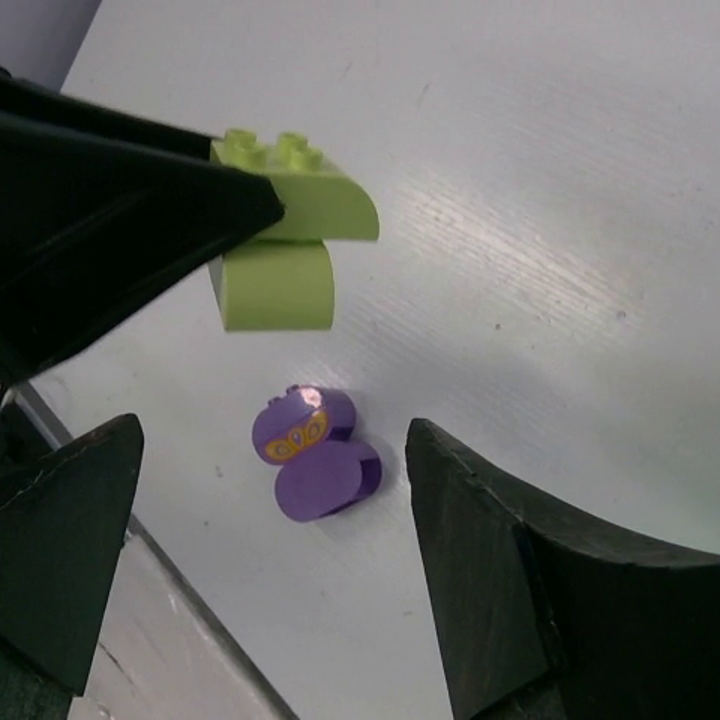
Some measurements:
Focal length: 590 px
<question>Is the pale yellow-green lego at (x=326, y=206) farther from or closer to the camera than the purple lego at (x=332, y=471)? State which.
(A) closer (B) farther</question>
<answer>A</answer>
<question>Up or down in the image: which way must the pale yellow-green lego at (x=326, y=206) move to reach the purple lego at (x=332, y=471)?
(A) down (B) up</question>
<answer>A</answer>
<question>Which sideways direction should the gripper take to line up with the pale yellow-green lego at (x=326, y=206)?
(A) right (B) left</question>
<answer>A</answer>
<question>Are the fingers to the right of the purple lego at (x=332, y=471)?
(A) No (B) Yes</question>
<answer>A</answer>
